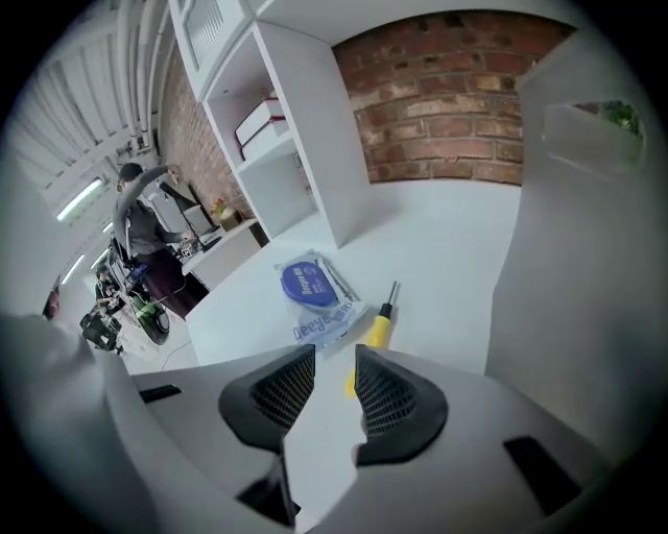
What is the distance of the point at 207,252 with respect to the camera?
0.861m

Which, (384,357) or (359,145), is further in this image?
(359,145)

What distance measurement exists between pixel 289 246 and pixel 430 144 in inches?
19.44

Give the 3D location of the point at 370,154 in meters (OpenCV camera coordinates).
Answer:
(0.115, -0.367, 0.438)

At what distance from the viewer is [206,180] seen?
1220 mm

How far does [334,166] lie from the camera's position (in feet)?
0.972

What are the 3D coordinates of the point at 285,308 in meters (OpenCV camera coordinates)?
(-0.087, 0.070, 0.271)

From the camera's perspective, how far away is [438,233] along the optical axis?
29.0cm

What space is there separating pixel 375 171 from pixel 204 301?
0.664 meters

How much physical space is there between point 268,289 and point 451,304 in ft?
1.082

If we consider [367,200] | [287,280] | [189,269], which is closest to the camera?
[287,280]

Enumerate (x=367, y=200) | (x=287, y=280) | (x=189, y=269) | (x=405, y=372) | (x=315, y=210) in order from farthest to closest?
(x=189, y=269)
(x=315, y=210)
(x=367, y=200)
(x=287, y=280)
(x=405, y=372)

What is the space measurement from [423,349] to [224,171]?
1.463m

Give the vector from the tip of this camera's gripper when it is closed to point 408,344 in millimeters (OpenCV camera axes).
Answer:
(94, 35, 58)

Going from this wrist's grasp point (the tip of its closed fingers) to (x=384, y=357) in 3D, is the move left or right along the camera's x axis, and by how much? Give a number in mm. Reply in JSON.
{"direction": "right", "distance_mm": 37}

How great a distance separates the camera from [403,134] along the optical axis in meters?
0.344

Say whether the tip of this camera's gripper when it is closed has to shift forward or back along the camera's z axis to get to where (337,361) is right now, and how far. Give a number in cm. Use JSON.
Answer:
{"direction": "forward", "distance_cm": 6.9}

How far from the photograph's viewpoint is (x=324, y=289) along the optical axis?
246 mm

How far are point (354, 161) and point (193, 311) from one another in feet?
1.945

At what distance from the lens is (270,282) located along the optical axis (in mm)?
345

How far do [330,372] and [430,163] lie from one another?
54.2cm

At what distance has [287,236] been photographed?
48.7cm

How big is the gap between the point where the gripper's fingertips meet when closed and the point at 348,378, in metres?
0.091

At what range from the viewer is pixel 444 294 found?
0.193 metres

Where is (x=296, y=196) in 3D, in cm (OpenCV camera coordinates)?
(-13.9, -27.0, 55.2)

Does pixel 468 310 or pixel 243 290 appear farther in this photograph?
pixel 243 290

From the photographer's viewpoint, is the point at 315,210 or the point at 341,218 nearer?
the point at 341,218
